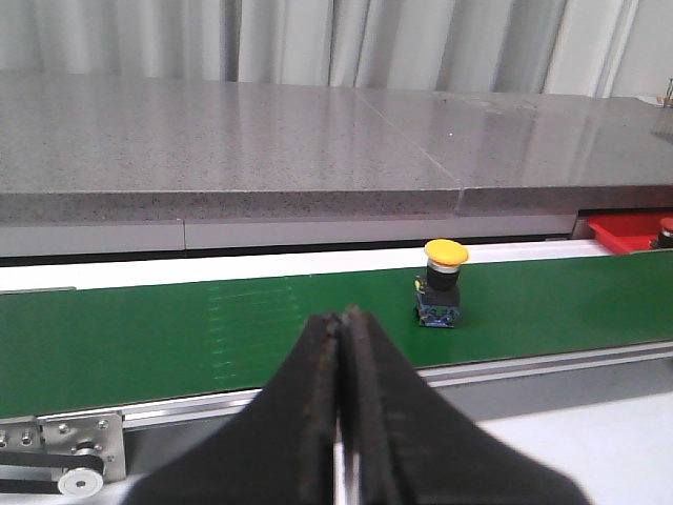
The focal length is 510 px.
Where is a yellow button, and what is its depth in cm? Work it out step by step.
Position in the image: (449, 253)
Endpoints: (426, 252), (468, 252)
Size in pixels = 468 - 426 = 42 px
True size: about 3.6 cm
Depth = focal length * true size / size in pixels = 510 * 3.6 / 42 = 43.7 cm
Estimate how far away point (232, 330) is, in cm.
44.1
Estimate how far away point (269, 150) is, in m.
0.79
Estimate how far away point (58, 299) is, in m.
0.46
